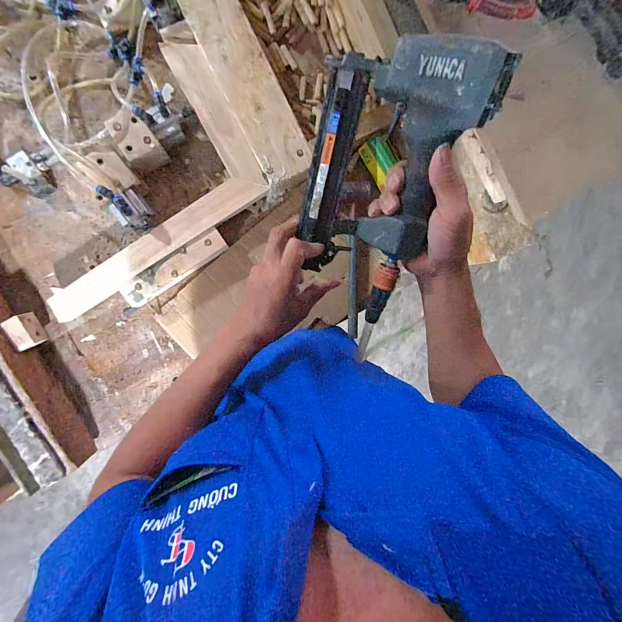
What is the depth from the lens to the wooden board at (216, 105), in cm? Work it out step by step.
Edge pixels: (178, 43), (247, 181)
Real size parallel to the image plane ≈ 28.6 cm
Size in the image = √((247 - 178)² + (181 - 43)²) = 154 px
Focal length ≈ 320 px
Depth = focal length · real size / size in the image = 320 · 28.6 / 154 = 59.4 cm
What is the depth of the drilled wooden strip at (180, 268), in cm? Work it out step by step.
Edge pixels: (125, 300), (223, 238)
Real size parallel to the image plane ≈ 21.9 cm
Size in the image = √((223 - 125)² + (300 - 238)²) = 116 px
Depth = focal length · real size / size in the image = 320 · 21.9 / 116 = 60.4 cm
